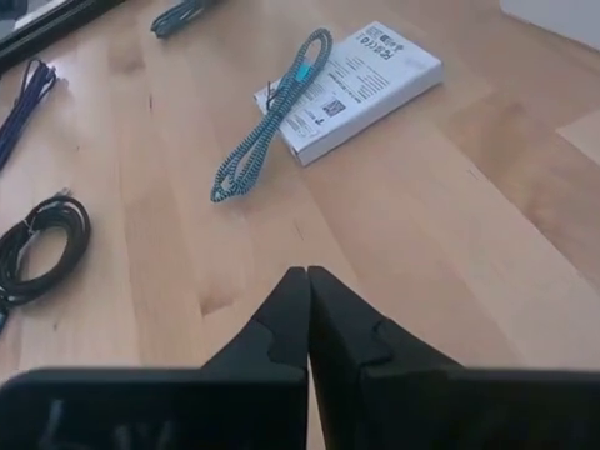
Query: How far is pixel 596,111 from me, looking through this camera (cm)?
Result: Around 24.4 cm.
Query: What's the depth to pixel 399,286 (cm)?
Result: Looks like 22.0 cm.
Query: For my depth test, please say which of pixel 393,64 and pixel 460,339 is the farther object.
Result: Pixel 393,64 is further away.
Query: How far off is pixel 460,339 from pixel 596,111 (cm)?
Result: Somewhere around 15.8 cm.
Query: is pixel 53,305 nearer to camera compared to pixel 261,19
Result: yes
